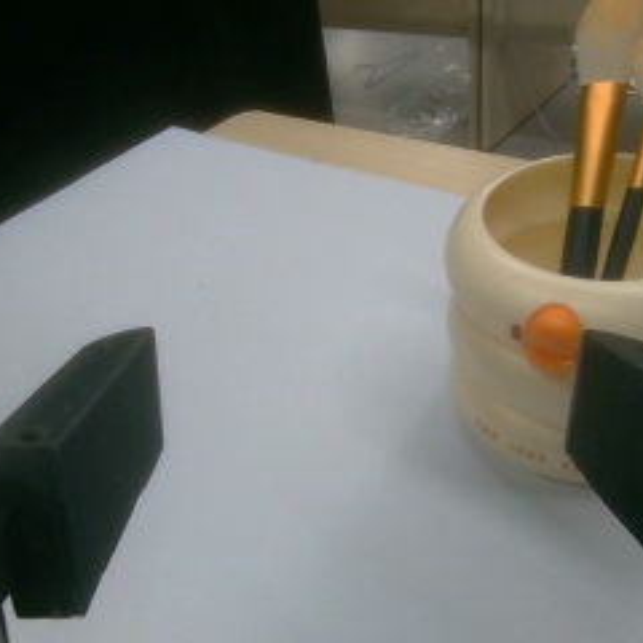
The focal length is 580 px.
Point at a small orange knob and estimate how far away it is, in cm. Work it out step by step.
Location: (553, 336)
Endpoints: (532, 360), (578, 319)
Size in pixels = sqrt((578 - 532)**2 + (360 - 319)**2) = 62 px
Physical size ~ 1.8 cm
Depth = focal length * physical size / size in pixels = 580 * 1.8 / 62 = 16.8 cm
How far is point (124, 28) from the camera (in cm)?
109.1
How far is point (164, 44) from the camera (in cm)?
120.0
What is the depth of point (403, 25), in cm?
167.0
